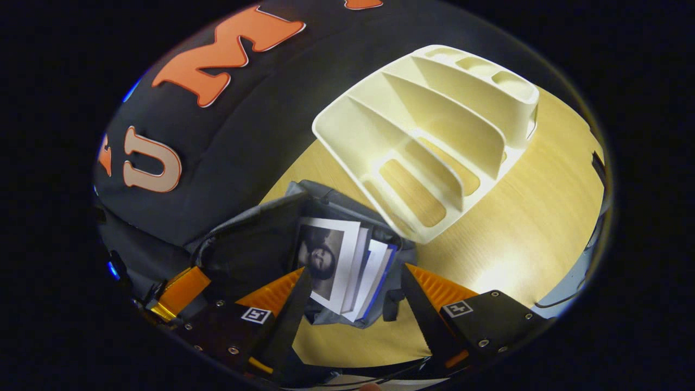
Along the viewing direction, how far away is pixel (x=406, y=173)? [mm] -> 324 mm
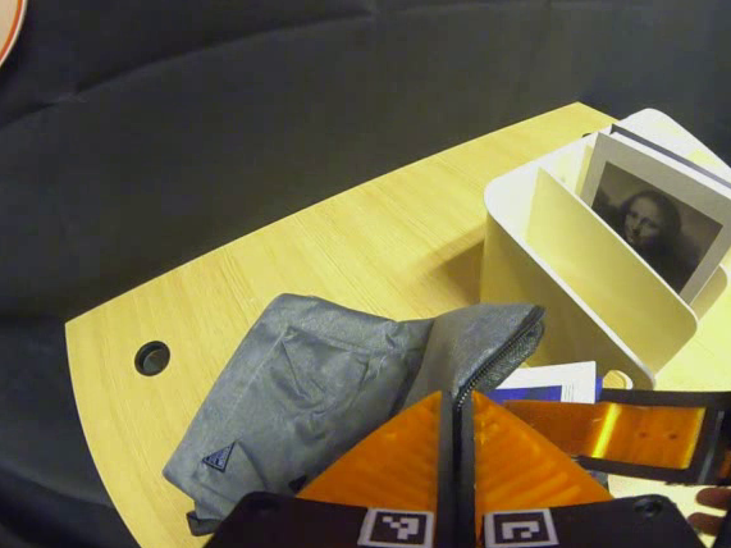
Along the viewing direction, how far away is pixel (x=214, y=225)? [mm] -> 550 mm
